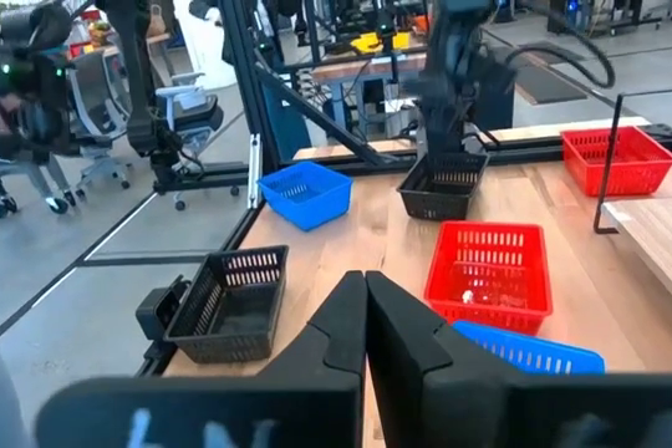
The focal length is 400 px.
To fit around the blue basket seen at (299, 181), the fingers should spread 12.9 centimeters.
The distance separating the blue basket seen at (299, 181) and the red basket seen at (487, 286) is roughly 39.0 centimeters.
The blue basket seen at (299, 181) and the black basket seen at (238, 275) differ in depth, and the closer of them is the black basket.
